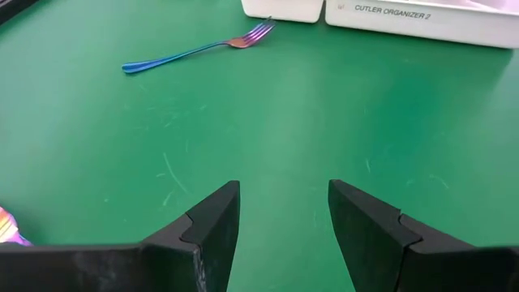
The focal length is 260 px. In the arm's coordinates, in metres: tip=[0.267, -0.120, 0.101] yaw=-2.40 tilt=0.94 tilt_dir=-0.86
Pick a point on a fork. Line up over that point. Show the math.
Fork: at (195, 50)
Where the gripper would land: (270, 255)
Error right in the picture: about -0.095 m
Error up in the picture: about 0.255 m
Picture right, in the arm's axes = (cos(yaw), sin(yaw)) = (cos(-2.40), sin(-2.40)) = (-0.737, -0.675)
Picture up, in the arm's axes = (-sin(yaw), cos(yaw)) = (0.675, -0.737)
Move = error right * picture right + error up * picture up = -0.095 * (-0.737, -0.675) + 0.255 * (0.675, -0.737) = (0.242, -0.124) m
New position = tip + move = (0.267, -0.120) + (0.242, -0.124) = (0.509, -0.244) m
Distance to move = sqrt(0.242^2 + (-0.124)^2) = 0.272 m
Lined up to begin with (within 0.02 m)? 0.272 >= 0.02, so no
